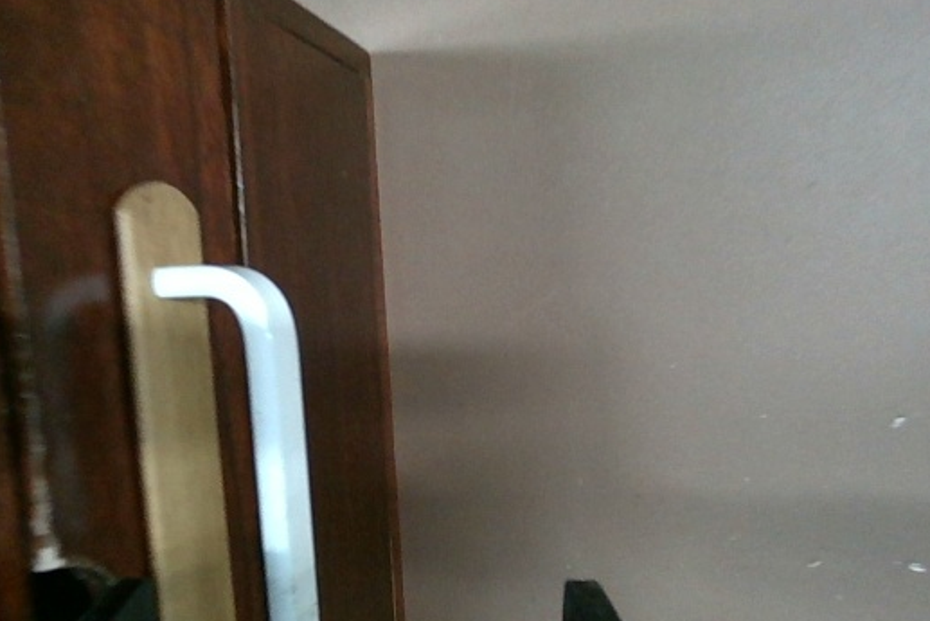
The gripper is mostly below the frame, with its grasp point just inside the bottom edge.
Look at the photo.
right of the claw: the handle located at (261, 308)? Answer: nope
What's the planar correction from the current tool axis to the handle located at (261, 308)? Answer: 2.2 centimeters left, 7.2 centimeters up.
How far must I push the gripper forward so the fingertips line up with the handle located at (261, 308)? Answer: 0.6 centimeters.
